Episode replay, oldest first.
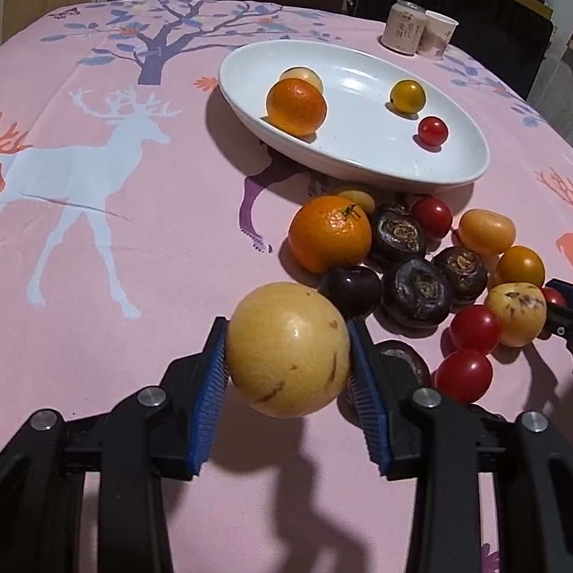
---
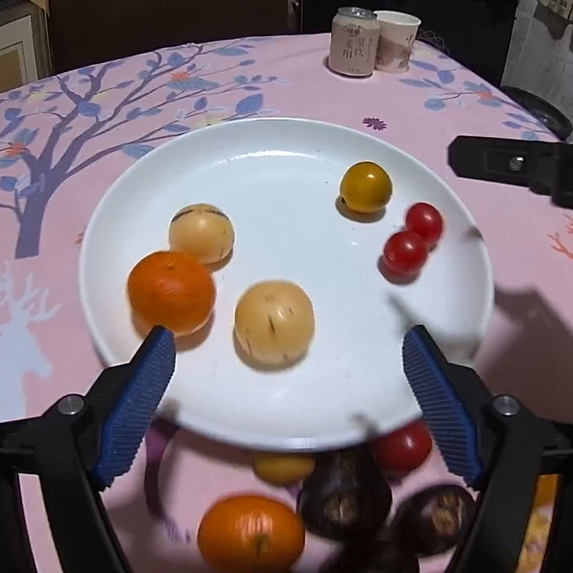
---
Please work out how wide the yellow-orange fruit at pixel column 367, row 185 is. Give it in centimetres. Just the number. 4
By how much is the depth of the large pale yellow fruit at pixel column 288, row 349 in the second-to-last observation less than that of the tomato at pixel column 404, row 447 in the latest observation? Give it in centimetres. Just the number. 5
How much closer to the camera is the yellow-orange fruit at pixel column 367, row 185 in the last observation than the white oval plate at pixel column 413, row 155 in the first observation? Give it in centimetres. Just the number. 6
